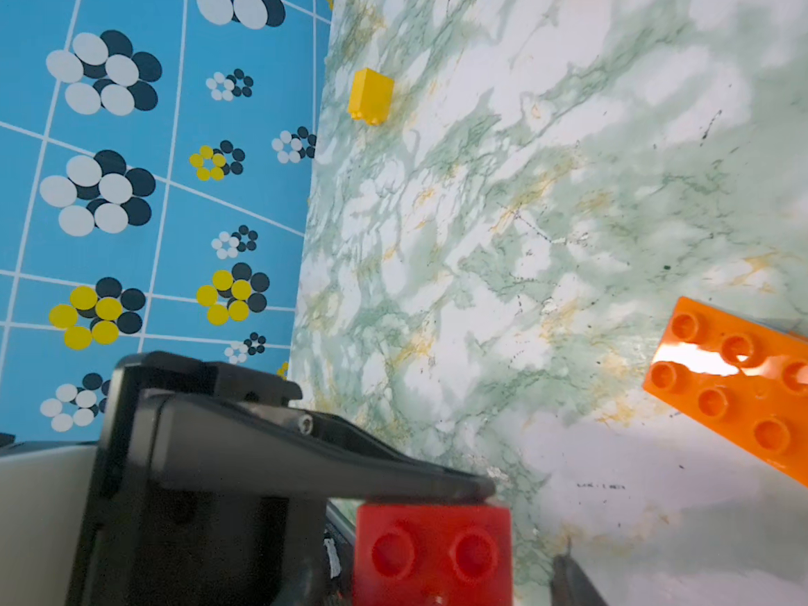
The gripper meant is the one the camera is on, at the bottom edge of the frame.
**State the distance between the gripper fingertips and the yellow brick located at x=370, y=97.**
17.7 inches

